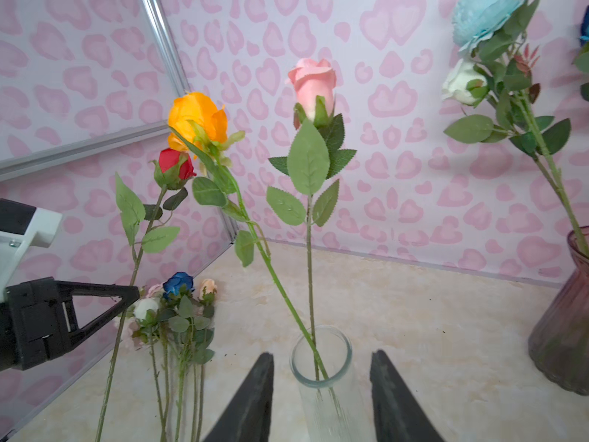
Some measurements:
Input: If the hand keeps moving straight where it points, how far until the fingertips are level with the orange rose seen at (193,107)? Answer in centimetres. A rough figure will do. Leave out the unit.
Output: 23
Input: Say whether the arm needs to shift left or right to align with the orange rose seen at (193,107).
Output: left
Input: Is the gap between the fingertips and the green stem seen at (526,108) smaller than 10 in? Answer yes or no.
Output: No
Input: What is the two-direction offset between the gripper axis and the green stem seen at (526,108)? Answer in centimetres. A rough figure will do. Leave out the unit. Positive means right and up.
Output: 26, 7
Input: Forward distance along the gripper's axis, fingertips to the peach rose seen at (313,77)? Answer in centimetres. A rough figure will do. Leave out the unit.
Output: 21
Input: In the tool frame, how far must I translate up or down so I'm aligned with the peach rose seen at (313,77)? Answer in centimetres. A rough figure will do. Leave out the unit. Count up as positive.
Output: 10
